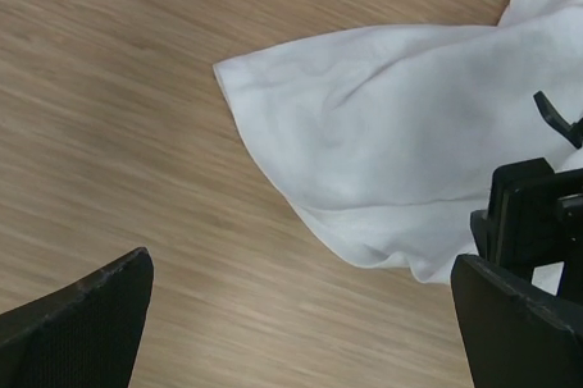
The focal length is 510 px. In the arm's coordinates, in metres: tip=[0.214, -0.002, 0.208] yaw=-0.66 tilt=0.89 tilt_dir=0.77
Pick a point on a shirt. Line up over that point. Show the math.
Shirt: pixel (405, 149)
Spot straight below the gripper: (261, 228)
Gap right in the image: about 0.101 m
Gap up in the image: about 0.056 m
Image right, in the arm's axes = (cos(yaw), sin(yaw)) = (cos(-0.66), sin(-0.66)) = (0.790, -0.613)
Image up, in the arm's axes = (-sin(yaw), cos(yaw)) = (0.613, 0.790)
Move = gap right * image right + gap up * image up = 0.101 * (0.790, -0.613) + 0.056 * (0.613, 0.790) = (0.114, -0.018) m
Goal = tip + move = (0.214, -0.002) + (0.114, -0.018) = (0.328, -0.020) m
Distance to move = sqrt(0.114^2 + (-0.018)^2) = 0.115 m
Already lined up (within 0.02 m)? 0.115 >= 0.02, so no
